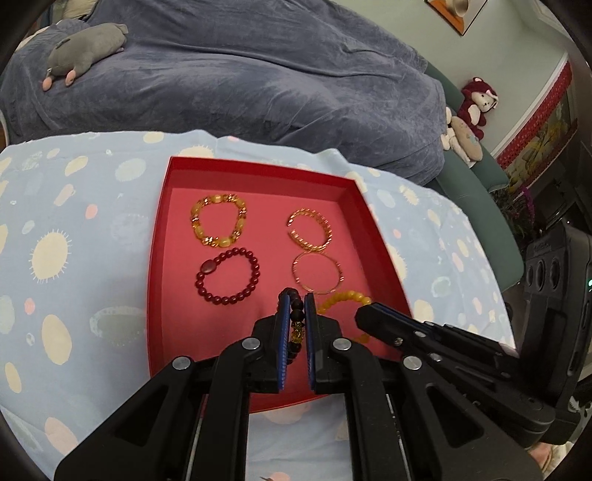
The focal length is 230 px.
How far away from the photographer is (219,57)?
0.668 m

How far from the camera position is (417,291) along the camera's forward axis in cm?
30.5

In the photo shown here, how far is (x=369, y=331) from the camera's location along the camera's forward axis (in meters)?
0.136

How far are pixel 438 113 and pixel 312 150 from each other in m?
0.923

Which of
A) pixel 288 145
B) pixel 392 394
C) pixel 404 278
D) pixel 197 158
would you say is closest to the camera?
pixel 392 394

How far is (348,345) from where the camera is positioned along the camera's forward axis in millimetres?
76

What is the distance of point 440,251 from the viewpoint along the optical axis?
0.392 m

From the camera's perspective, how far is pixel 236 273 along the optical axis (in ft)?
0.715

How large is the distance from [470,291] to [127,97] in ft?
3.519

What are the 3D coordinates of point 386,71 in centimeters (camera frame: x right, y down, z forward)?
(49.9, -94.1, 93.8)

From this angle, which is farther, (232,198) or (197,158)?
(232,198)

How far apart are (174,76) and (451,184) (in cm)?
134.5

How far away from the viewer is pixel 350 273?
27.2 centimetres

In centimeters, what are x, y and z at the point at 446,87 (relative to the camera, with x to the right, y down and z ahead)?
(122.5, -125.7, 124.1)

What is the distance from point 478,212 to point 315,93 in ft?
3.113

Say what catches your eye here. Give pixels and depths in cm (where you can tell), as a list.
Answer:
- red plush bear [477,100]
- grey plush toy [85,48]
- thin gold bangle [318,272]
- dark red bracelet [228,276]
- grey-blue covered sofa [259,74]: 66.3 cm
- amber bead bracelet [218,220]

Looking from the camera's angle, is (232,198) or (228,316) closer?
(228,316)

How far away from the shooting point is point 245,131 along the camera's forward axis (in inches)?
27.89
